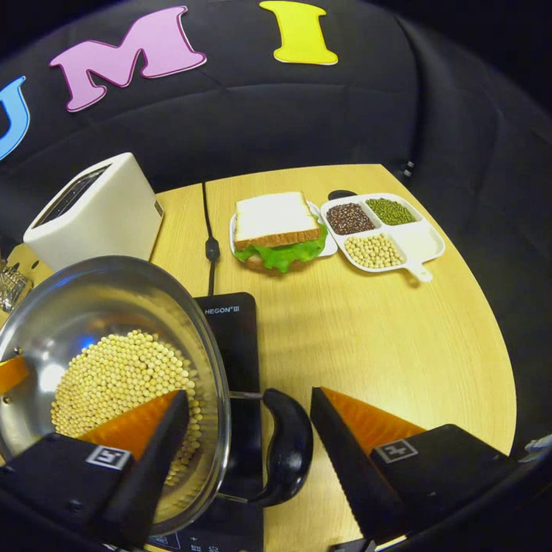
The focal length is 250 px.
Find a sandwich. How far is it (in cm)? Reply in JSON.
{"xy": [279, 234], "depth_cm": 27.1}
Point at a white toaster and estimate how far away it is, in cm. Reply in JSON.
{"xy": [96, 220], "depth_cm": 24.8}
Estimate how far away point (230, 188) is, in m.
0.47
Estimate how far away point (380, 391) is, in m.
0.19
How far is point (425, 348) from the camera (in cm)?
19.6
